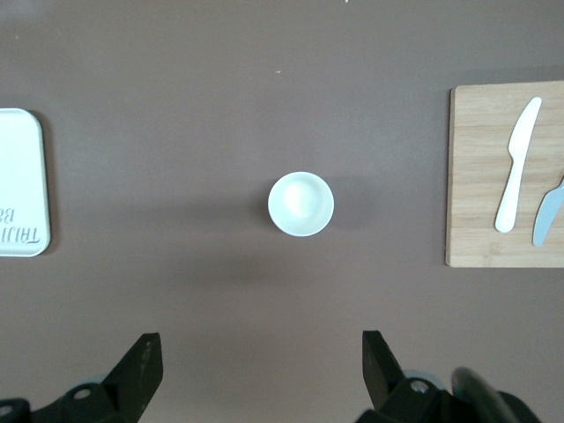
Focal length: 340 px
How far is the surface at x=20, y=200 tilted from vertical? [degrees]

90

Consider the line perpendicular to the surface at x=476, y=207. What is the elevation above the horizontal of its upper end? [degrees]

89

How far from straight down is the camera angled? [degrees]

8

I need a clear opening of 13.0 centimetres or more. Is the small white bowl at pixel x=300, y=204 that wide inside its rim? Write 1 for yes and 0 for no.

0

